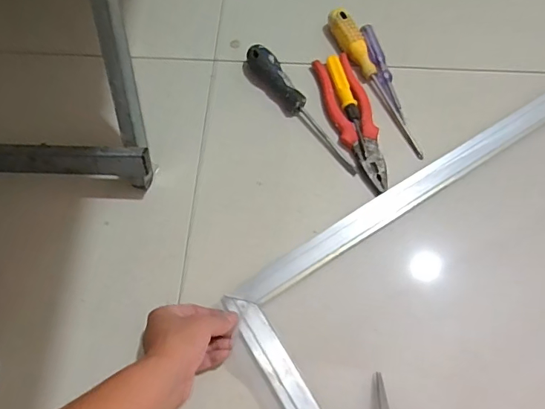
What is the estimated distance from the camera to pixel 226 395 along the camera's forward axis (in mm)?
472

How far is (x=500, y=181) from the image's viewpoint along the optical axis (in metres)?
0.531

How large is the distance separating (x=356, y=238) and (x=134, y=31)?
0.420 metres

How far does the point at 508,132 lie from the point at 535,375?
0.275 meters

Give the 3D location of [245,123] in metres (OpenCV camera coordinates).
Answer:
(-0.035, -0.104, 0.592)

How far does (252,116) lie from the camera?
595mm

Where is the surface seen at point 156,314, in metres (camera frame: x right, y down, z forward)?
(-0.111, 0.105, 0.445)

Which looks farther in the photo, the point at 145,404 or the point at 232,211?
the point at 232,211

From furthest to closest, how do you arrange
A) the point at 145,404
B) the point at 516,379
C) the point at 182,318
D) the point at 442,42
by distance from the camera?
the point at 442,42 → the point at 516,379 → the point at 182,318 → the point at 145,404

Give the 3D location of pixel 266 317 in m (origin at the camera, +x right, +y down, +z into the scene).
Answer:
(-0.006, 0.120, 0.490)

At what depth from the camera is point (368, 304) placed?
19.77 inches

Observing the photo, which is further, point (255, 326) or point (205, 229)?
point (205, 229)

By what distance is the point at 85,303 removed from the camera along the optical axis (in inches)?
20.24

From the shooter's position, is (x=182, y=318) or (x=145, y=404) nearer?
(x=145, y=404)

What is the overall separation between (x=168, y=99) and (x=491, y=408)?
1.691 feet

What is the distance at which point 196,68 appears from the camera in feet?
2.047

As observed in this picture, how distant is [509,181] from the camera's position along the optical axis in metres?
0.531

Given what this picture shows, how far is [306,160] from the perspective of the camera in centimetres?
56.8

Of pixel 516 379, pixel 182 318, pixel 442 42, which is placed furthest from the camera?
pixel 442 42

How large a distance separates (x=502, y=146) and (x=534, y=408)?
0.288 m

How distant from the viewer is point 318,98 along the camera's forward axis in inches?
23.25

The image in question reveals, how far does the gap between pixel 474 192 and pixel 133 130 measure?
0.390m

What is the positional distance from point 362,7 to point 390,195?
0.305 meters
